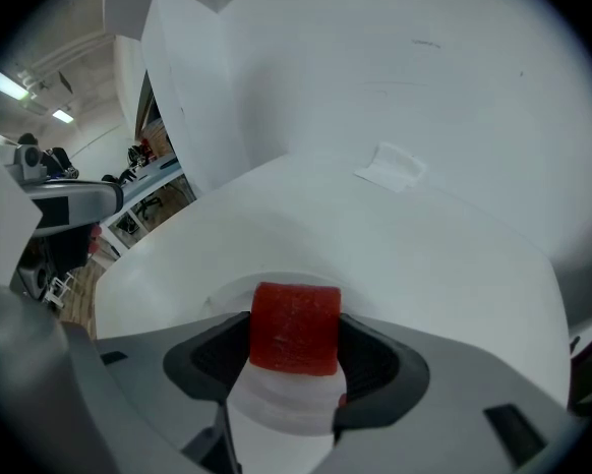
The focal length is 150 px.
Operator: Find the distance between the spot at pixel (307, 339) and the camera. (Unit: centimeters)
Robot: 9 centimeters
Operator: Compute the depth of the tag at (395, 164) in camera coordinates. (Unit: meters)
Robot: 0.28 meters
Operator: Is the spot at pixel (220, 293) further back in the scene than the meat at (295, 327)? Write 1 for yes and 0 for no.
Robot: 1
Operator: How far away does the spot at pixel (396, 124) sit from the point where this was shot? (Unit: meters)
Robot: 0.23 meters
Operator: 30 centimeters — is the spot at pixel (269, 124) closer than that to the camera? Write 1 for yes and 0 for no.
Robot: 0
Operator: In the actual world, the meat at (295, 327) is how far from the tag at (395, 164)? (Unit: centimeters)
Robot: 36 centimeters
